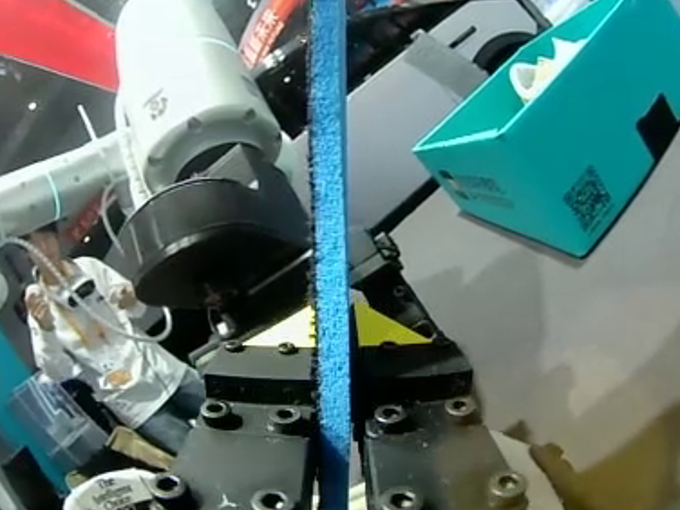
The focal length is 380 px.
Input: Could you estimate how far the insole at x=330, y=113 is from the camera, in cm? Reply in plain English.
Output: Close to 6.8 cm.
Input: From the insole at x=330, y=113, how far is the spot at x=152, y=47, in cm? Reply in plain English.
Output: Roughly 22.0 cm in a straight line.
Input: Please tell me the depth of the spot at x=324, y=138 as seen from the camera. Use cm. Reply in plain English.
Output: Its depth is about 6.9 cm.
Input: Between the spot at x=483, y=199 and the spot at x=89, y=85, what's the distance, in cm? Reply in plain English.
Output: Approximately 642.2 cm.
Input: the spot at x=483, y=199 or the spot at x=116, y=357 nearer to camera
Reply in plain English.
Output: That's the spot at x=483, y=199.
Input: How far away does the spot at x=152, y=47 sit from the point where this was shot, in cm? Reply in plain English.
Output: I'd estimate 21.1 cm.
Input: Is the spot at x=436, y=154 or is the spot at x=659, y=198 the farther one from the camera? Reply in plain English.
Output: The spot at x=436, y=154, by depth.
